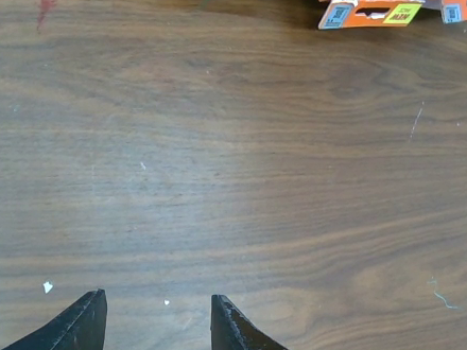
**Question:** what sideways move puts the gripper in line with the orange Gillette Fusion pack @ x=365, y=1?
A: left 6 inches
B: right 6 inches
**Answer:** B

